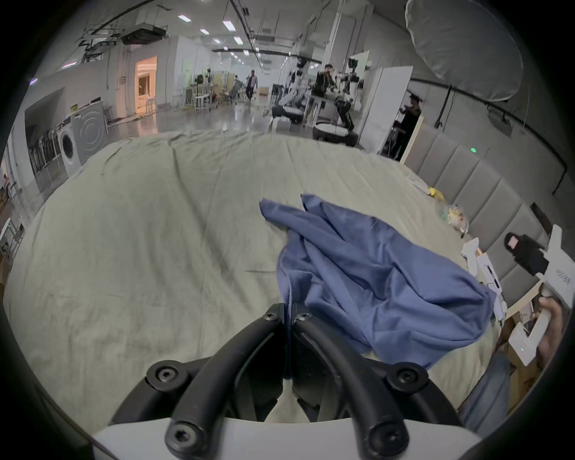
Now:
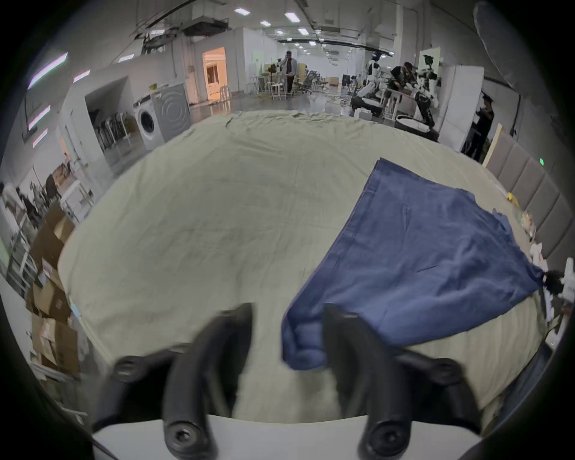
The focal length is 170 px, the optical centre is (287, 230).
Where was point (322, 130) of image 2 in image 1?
[184, 155]
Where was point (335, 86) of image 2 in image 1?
[265, 95]
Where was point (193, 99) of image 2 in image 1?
[121, 113]
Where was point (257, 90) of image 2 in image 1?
[183, 103]
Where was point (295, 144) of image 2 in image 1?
[141, 182]
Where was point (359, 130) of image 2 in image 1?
[231, 146]
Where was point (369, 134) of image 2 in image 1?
[240, 150]
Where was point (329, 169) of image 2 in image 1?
[151, 214]
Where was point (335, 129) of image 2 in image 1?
[200, 151]
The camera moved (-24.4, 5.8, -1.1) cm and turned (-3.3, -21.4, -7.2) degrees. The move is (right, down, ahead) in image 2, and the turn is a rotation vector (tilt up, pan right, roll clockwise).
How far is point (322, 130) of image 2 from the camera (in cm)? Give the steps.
Match in image 1: (184, 155)
Lens distortion: too large to triangulate
Depth by eye: about 54.7 cm
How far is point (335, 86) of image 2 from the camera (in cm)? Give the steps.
Match in image 1: (265, 95)
Lens distortion: too large to triangulate
Depth by eye: about 442.0 cm
